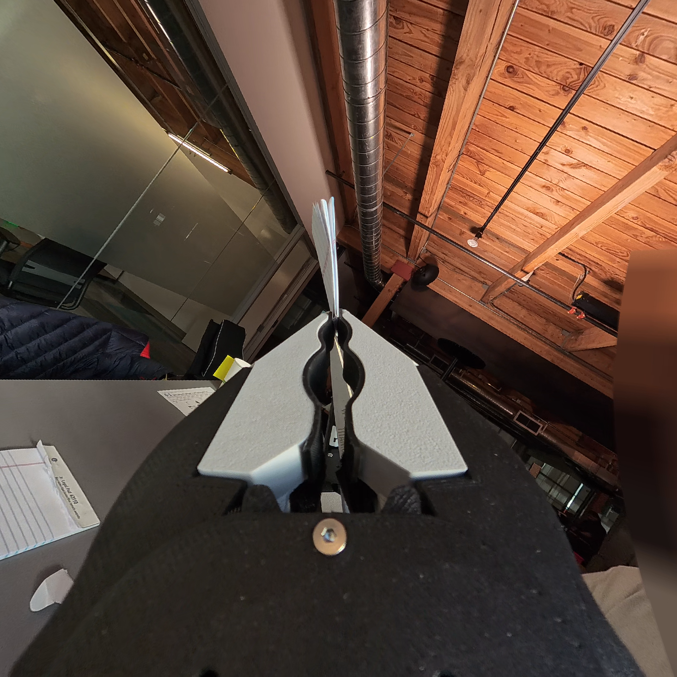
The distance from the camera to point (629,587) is 0.32 meters.
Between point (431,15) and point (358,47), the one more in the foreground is point (358,47).
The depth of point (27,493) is 0.30 meters.
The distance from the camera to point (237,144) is 2.29 meters.
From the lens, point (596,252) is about 2.61 meters away.
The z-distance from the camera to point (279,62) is 2.08 meters.
